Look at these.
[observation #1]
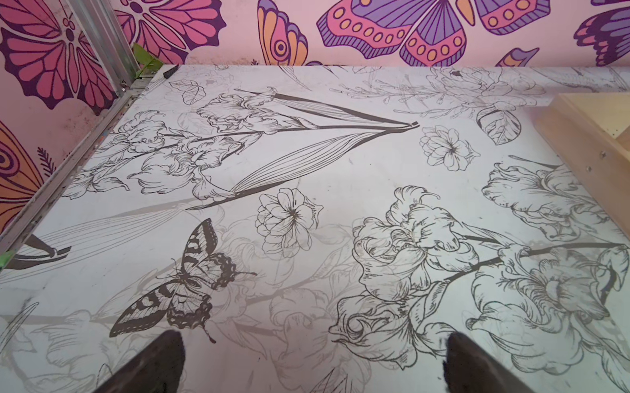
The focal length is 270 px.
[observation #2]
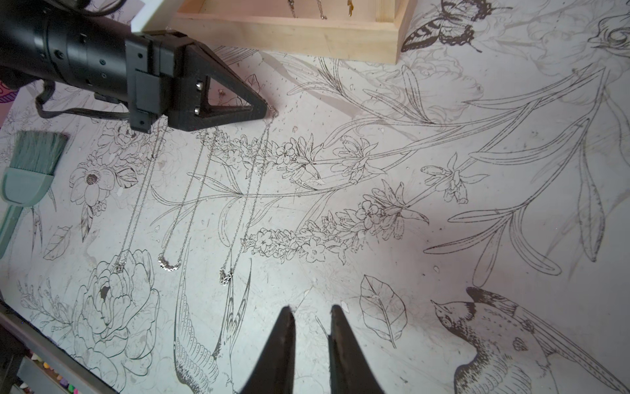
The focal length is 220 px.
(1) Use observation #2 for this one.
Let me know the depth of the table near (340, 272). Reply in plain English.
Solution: The range from the camera to the table near (340, 272) is 188 millimeters.
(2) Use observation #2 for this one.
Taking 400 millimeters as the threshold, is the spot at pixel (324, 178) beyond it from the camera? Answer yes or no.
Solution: No
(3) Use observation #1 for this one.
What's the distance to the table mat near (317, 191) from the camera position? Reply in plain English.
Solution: The depth of the table mat near (317, 191) is 237 millimeters.
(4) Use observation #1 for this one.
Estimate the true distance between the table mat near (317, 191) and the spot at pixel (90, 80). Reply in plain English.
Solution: The straight-line distance between the table mat near (317, 191) and the spot at pixel (90, 80) is 362 millimeters.
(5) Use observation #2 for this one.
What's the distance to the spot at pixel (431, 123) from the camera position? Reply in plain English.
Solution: Seen from the camera, the spot at pixel (431, 123) lies at a depth of 194 millimeters.
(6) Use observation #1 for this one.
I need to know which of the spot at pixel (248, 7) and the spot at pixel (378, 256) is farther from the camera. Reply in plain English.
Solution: When the spot at pixel (248, 7) and the spot at pixel (378, 256) are compared by camera distance, the farther is the spot at pixel (248, 7).
